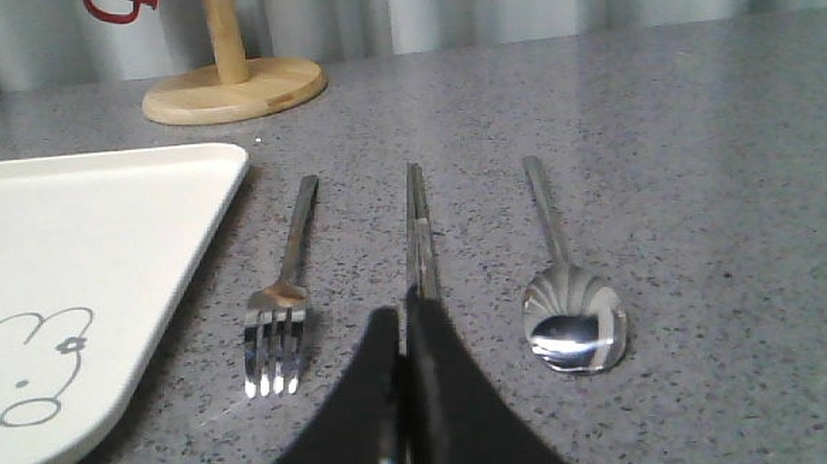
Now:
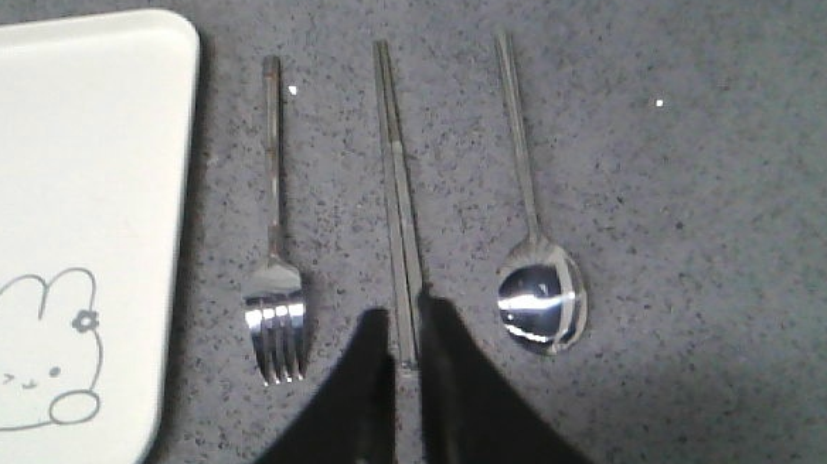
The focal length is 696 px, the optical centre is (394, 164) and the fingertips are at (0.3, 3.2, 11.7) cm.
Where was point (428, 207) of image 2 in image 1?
[451, 265]
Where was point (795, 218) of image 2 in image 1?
out of view
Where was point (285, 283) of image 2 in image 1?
[289, 301]
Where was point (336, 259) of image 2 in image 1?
[349, 302]
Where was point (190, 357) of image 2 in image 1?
[172, 376]
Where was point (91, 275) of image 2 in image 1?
[91, 312]
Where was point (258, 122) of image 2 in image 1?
[289, 214]
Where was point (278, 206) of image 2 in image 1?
[296, 259]
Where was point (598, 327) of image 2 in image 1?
[642, 352]
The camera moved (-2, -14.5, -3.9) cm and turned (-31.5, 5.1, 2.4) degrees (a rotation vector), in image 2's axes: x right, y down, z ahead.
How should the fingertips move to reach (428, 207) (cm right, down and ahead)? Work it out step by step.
Same point in image 1: (451, 265)
Lens distortion: small
With the camera's turn undone = (451, 265) rotated by (31.5, -5.1, -2.4) degrees = (385, -136)
Shift in y = -136 - 207 = -343 px
Pixels from centre = -136 - 164 = -300 px
Depth = (focal length * move down - pixels from centre * move ahead) / shift = (696 * (-14.5) - (-300) * (-3.9)) / (-343) = (-10092 - 1170) / (-343) = -11262 / (-343) = 32.8 cm
Right of the camera = (x - centre x) * depth / focal length = (428 - 394) * 32.8 / 696 = 1.6 cm
Down from the camera = (y - centre y) * depth / focal length = (207 - 164) * 32.8 / 696 = 2.0 cm
From the fingertips = (right, down, depth) - fingertips = (1.6, 2.0, 32.8) - (0.3, 3.2, 11.7) = (1.3, -1.2, 21.1) cm
Between the fingers? no
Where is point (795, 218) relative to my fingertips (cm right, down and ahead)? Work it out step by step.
Same point in image 1: out of view, so can't triangulate
Depth: about 31.0 cm
Right of the camera: about 17.6 cm
Down from the camera: about 2.4 cm
From the fingertips = (right, down, depth) - fingertips = (17.6, 2.4, 31.0) - (0.3, 3.2, 11.7) = (17.3, -0.8, 19.3) cm
Between the fingers? no
